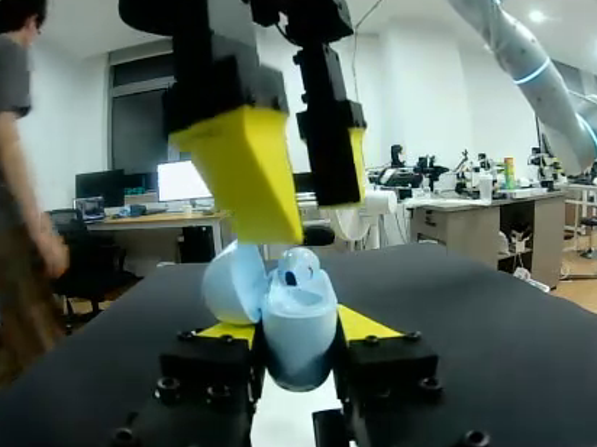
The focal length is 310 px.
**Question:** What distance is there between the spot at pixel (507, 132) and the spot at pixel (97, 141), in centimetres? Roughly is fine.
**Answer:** They're about 442 centimetres apart.

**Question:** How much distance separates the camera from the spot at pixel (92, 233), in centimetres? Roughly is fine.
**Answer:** I'd say 184 centimetres.

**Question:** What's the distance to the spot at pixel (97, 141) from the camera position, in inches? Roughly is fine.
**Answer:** I'd say 106 inches.

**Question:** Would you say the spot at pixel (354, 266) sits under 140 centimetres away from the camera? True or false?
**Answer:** True

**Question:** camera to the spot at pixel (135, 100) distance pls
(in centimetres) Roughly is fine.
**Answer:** 271 centimetres from the camera.

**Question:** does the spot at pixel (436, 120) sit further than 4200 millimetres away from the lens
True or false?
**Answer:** False

